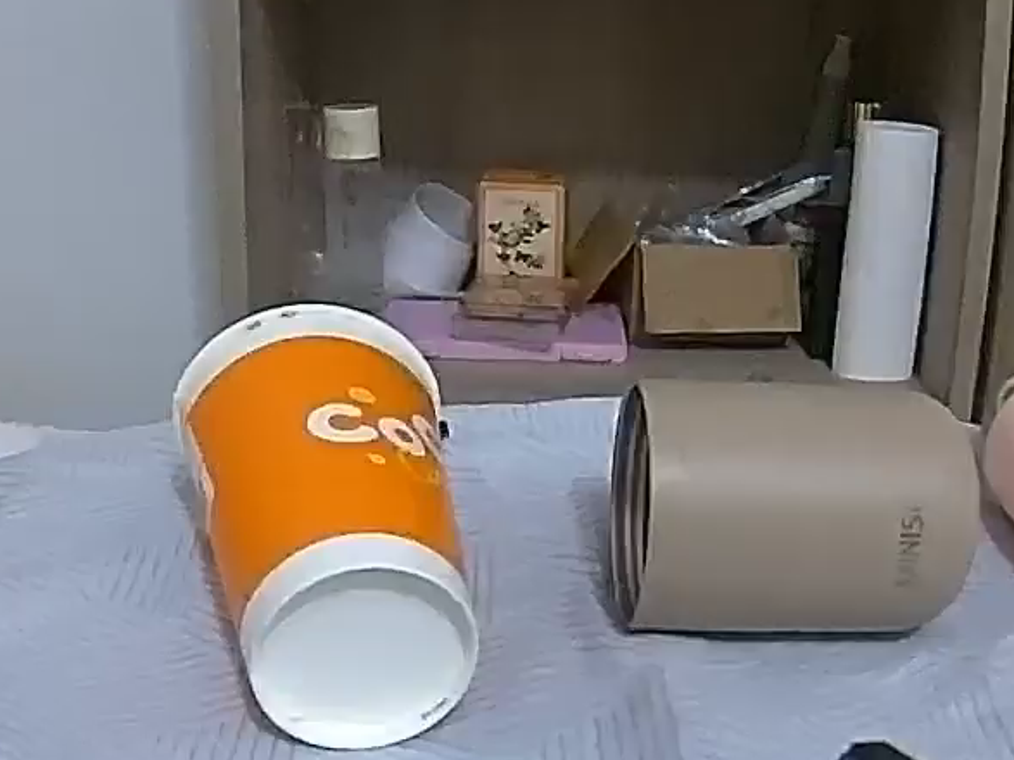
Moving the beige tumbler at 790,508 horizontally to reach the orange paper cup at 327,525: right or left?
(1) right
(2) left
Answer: (2)
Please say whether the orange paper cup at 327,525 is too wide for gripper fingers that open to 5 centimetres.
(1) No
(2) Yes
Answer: (2)
